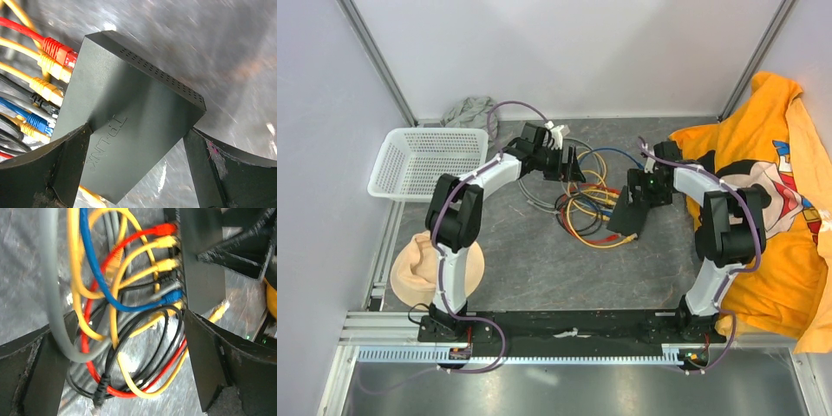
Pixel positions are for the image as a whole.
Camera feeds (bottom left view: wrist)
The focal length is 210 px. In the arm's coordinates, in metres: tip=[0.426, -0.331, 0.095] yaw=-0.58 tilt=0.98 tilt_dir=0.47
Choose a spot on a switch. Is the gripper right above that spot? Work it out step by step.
Switch: at (201, 262)
Where the gripper would land: (86, 303)
Offset right in the image ≈ 0.164 m
Offset up in the image ≈ 0.045 m
Image right, in the arm's axes = (cos(yaw), sin(yaw)) = (cos(-0.58), sin(-0.58)) = (0.836, -0.548)
Image up, in the arm's axes = (-sin(yaw), cos(yaw)) = (0.548, 0.836)
Move = offset right * image right + offset up * image up = 0.164 * (0.836, -0.548) + 0.045 * (0.548, 0.836) = (0.162, -0.052) m
Target = tip + move = (0.426, -0.331) + (0.162, -0.052) = (0.588, -0.383) m
Distance to move = sqrt(0.162^2 + (-0.052)^2) = 0.170 m
Lined up (within 0.02 m)? 0.170 >= 0.02, so no
